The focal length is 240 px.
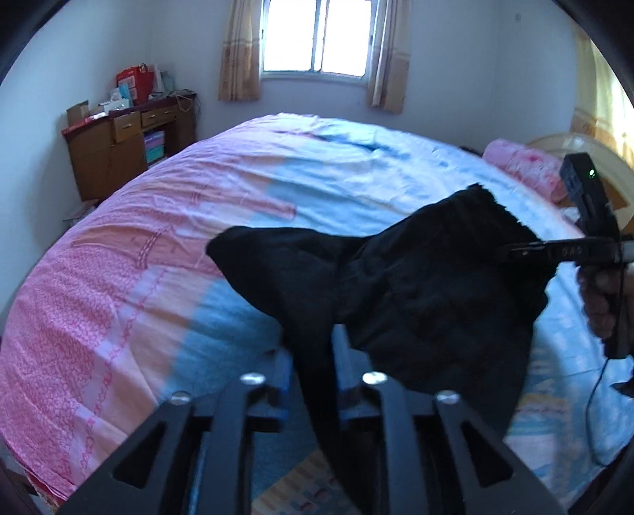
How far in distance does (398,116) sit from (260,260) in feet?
7.131

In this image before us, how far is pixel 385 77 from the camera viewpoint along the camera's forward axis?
1.383 m

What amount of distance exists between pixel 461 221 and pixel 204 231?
0.799 feet

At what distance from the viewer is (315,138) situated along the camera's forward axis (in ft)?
2.007

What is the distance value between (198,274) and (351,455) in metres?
0.173

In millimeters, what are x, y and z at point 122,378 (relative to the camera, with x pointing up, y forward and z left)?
(-72, 115, 126)

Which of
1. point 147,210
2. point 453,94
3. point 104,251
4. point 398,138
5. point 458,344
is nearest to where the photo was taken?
point 458,344

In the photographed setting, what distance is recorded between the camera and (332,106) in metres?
1.690

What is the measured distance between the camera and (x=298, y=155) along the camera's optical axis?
43.1 centimetres

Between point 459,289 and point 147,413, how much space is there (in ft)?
0.749

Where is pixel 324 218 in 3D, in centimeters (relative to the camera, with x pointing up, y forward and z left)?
(6.4, 28.5, -1.8)

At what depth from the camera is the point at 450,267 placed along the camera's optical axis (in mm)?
167

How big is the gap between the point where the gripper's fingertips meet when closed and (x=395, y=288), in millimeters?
68

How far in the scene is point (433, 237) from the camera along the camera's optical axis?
0.181m

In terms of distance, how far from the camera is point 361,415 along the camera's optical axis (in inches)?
2.43

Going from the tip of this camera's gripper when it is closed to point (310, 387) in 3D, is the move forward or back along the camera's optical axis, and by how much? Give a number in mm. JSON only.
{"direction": "back", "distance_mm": 24}

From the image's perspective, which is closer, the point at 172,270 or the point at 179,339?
the point at 179,339

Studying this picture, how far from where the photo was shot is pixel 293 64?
4.961 feet

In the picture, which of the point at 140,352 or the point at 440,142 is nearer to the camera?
the point at 140,352

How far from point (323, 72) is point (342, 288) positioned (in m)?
2.193

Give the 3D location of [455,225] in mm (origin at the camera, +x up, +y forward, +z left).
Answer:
(39, 177, -125)

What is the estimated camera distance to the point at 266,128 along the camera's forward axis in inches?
26.89

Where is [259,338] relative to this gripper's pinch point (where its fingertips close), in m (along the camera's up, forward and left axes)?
(-0.011, 0.028, 0.033)

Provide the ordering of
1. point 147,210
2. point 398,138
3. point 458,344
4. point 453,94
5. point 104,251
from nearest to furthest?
point 458,344 < point 104,251 < point 147,210 < point 398,138 < point 453,94

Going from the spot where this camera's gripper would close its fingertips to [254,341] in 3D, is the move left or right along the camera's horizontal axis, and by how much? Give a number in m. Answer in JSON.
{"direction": "left", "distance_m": 0.037}

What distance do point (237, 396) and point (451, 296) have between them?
14.9 centimetres
